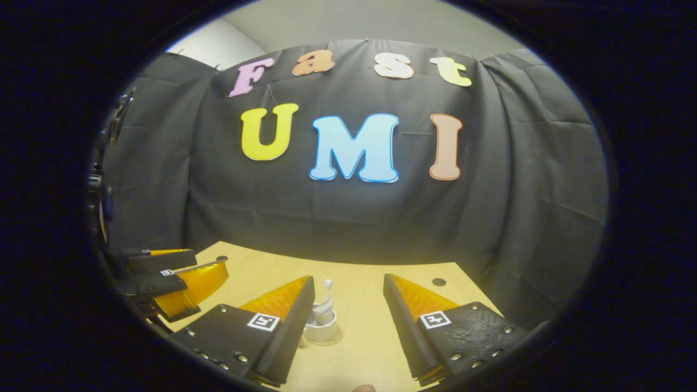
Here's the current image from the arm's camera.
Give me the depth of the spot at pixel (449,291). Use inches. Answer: 17.3in
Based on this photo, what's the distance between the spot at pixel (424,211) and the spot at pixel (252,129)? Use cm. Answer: 89.7cm
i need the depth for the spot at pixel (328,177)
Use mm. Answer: 707mm
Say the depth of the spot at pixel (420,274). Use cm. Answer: 56.6cm
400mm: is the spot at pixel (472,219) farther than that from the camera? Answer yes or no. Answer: yes
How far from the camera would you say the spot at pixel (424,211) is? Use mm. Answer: 676mm
